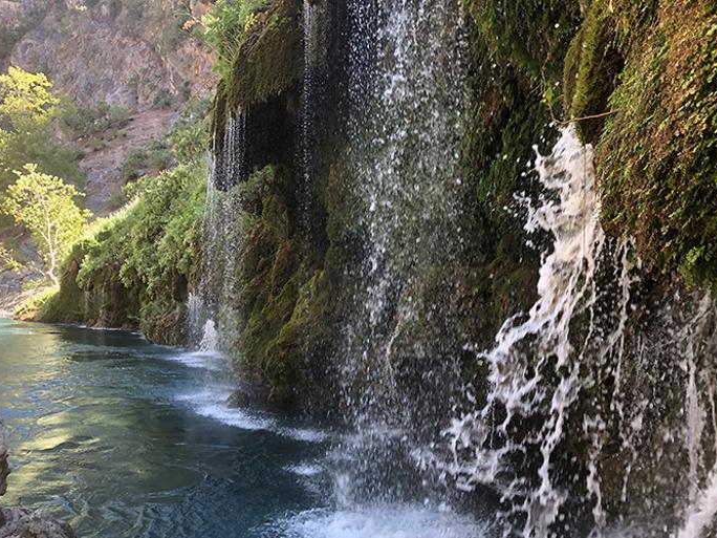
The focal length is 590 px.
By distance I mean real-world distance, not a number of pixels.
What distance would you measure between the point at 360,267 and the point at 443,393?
2609mm

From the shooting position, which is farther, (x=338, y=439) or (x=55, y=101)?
(x=55, y=101)

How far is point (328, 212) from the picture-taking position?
29.9ft

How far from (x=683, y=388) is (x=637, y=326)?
0.49 m

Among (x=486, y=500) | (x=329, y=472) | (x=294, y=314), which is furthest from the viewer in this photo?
(x=294, y=314)

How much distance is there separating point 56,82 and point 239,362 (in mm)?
49060

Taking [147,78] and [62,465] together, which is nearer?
[62,465]

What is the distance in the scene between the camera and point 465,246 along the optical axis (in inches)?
256

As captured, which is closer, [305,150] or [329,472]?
[329,472]

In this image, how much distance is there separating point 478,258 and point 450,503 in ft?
8.19

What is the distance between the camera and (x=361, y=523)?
16.7 ft

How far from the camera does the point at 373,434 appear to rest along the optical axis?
24.0ft

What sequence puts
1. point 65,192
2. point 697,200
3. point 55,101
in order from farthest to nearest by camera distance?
1. point 55,101
2. point 65,192
3. point 697,200

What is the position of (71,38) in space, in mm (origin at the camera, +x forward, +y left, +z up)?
(50754, 24642, 19822)

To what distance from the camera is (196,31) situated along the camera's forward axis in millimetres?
23543

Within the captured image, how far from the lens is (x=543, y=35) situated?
4686 millimetres

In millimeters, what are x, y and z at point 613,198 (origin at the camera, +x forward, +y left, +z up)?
(2932, -1278, 352)

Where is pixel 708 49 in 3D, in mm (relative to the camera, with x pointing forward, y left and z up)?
(2345, -1402, 879)

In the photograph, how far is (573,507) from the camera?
15.1 ft

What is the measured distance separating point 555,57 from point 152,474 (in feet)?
18.8

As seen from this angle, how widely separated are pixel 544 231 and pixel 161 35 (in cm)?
4599

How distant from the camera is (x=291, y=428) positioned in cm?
808

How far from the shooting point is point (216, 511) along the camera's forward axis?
5.45 meters
